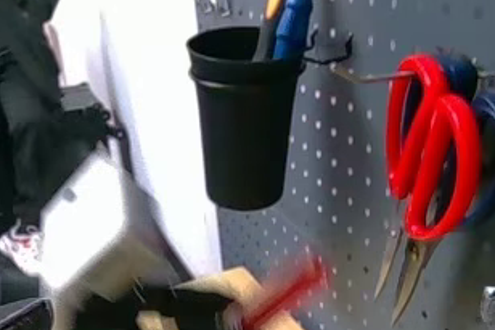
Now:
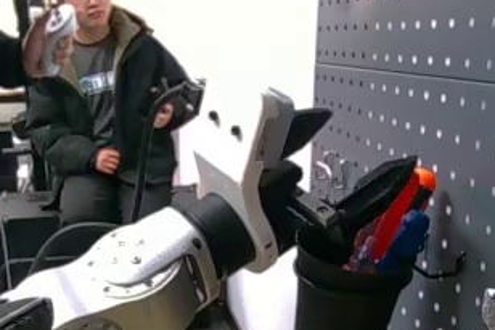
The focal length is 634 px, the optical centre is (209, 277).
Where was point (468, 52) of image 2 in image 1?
out of view
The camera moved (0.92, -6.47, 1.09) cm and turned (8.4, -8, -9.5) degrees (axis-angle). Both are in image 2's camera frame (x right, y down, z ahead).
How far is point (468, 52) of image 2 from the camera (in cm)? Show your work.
Match in image 1: out of view, so can't triangulate
Depth by eye ≈ 39.3 cm
